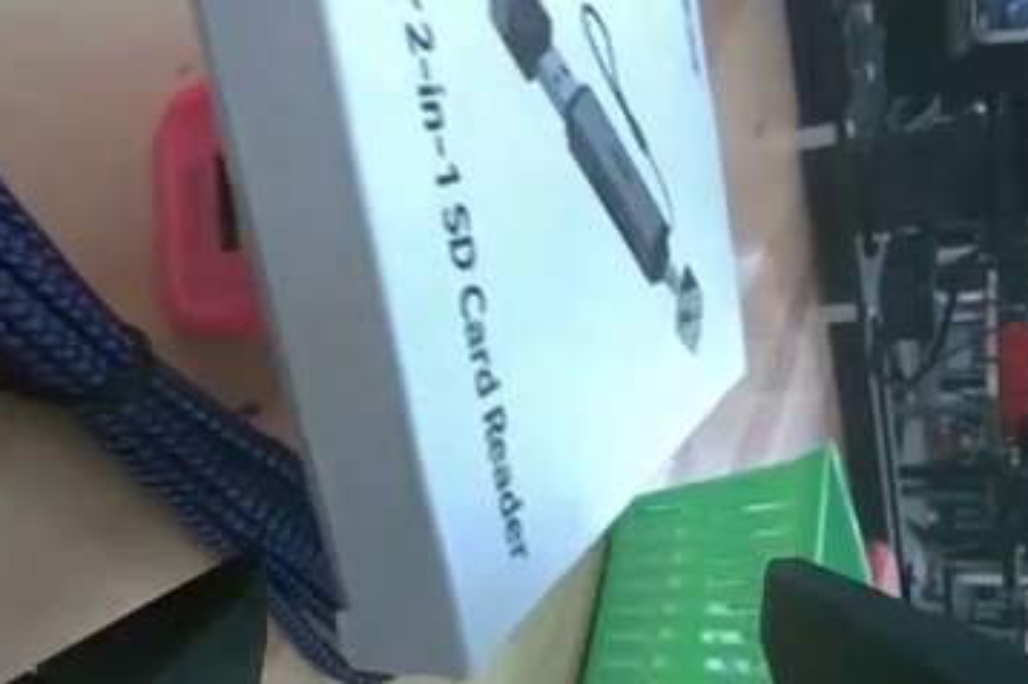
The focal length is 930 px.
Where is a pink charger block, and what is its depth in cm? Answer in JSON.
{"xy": [202, 254], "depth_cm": 11.9}
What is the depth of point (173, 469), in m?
0.109
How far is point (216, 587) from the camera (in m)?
0.096
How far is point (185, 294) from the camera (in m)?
0.121
